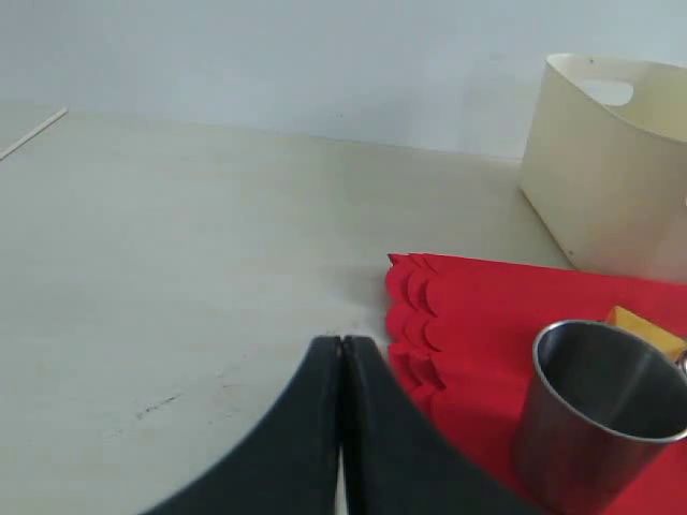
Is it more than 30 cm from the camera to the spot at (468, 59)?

Yes

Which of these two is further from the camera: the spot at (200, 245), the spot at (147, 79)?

The spot at (147, 79)

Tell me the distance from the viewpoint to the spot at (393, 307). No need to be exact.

38 cm

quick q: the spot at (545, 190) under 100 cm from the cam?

Yes

